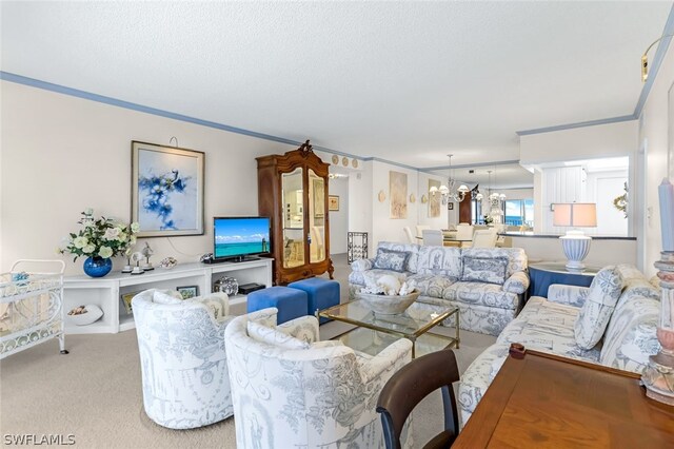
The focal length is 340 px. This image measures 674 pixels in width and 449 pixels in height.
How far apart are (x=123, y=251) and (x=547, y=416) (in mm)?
4169

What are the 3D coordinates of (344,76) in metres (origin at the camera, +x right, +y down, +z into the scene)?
(0.08, -1.43, 3.24)

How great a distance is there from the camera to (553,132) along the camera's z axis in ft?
17.1

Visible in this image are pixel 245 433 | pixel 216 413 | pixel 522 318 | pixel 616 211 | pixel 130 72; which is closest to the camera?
pixel 245 433

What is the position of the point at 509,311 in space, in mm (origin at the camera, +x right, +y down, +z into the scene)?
(1727, 872, 3377)

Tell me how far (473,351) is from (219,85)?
3.57m

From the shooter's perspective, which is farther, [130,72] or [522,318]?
[130,72]

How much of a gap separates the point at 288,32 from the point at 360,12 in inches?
22.3

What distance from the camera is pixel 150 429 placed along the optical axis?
6.26 feet

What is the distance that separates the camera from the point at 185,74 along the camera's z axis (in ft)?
10.5

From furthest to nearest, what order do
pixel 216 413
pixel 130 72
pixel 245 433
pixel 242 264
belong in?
pixel 242 264, pixel 130 72, pixel 216 413, pixel 245 433

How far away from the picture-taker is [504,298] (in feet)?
11.2

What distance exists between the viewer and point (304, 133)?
5.50 meters

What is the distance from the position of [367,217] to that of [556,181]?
12.3 ft

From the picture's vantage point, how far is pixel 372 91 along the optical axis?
3.63m

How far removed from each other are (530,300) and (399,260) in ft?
5.80

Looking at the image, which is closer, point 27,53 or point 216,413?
point 216,413

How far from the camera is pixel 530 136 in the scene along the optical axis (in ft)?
17.9

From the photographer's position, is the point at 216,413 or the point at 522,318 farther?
the point at 522,318

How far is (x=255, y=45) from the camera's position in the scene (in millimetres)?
2658

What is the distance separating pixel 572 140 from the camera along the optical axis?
509 cm

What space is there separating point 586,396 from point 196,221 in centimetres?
462

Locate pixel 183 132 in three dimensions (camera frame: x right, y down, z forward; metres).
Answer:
(-2.08, -1.25, 4.57)
